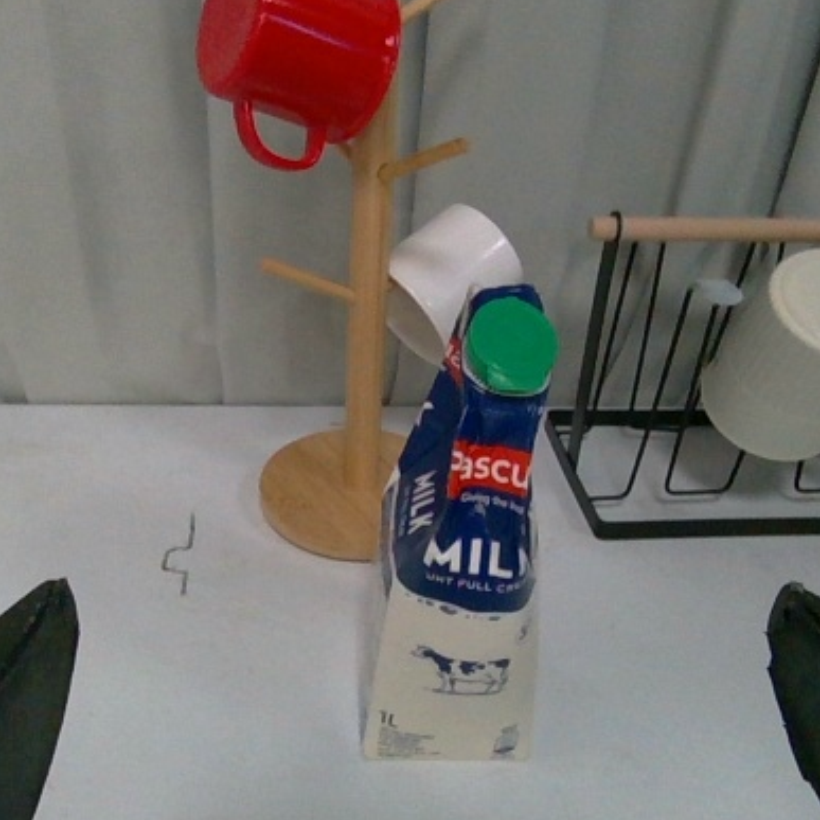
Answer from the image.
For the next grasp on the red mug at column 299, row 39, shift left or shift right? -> left
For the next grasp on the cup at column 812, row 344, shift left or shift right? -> right
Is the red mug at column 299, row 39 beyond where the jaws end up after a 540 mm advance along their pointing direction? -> no
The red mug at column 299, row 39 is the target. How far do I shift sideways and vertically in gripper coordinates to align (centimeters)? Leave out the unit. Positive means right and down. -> -2.1, -2.7
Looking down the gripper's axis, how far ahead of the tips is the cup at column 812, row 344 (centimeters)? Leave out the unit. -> 29.9
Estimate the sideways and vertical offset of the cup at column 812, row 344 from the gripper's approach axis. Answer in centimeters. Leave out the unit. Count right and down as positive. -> 23.1, 11.0
